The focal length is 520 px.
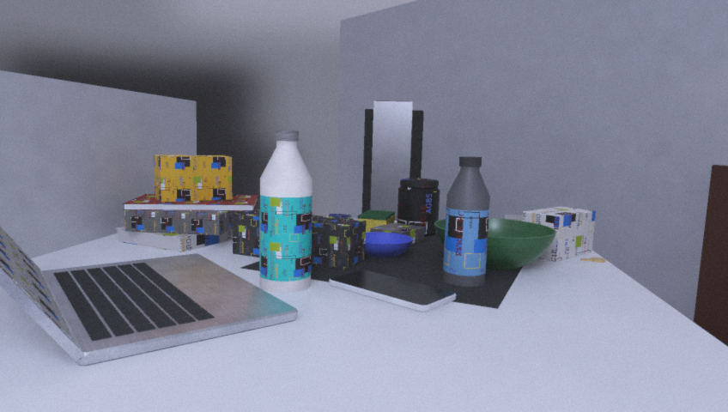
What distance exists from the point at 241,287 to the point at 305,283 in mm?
82

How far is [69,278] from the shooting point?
2.101 ft

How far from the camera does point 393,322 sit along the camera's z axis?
559mm

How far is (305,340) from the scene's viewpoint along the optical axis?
50.3 cm

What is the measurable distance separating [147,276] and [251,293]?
15.8 cm

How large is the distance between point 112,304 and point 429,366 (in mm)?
344

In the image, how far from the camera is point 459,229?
695 mm

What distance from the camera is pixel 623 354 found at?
491mm

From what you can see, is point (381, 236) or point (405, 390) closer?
point (405, 390)

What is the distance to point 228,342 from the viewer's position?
491mm

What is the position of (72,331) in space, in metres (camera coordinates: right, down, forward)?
(-0.268, 0.116, 0.475)

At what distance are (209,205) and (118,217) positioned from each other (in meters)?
0.217

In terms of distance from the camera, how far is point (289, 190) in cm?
63.5

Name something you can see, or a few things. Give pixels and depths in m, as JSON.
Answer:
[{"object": "bottle", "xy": [286, 218], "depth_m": 0.639}, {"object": "bowl", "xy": [386, 248], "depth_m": 0.826}, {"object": "laptop", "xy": [136, 303], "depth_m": 0.557}, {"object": "box", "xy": [567, 228], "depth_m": 0.878}]

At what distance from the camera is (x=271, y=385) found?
0.410 meters

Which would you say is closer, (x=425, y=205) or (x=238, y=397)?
(x=238, y=397)

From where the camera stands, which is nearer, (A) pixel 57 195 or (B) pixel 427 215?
(A) pixel 57 195

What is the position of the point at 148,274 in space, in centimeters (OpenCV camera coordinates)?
(-28.0, 8.8, 67.0)
